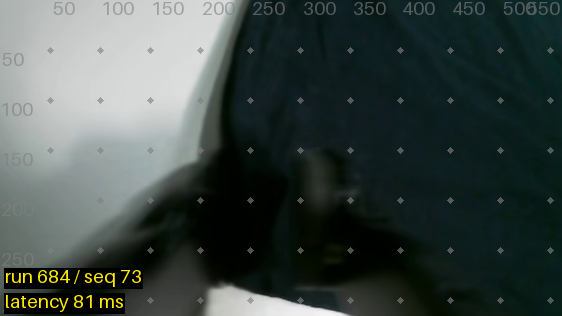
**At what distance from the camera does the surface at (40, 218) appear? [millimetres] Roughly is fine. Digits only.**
91

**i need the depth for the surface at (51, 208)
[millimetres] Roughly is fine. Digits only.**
92

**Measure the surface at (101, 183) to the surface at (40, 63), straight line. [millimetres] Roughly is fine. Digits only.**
42

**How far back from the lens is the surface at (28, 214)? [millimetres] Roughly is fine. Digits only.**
90

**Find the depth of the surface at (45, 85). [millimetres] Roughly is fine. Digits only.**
97

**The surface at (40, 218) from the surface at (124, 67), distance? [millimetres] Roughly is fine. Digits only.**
54

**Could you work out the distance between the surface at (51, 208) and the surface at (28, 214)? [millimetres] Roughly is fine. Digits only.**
6

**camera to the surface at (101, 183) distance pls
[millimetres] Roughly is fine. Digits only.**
98

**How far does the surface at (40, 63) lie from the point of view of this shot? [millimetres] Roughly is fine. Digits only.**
98

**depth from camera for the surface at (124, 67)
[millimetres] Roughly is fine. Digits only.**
108

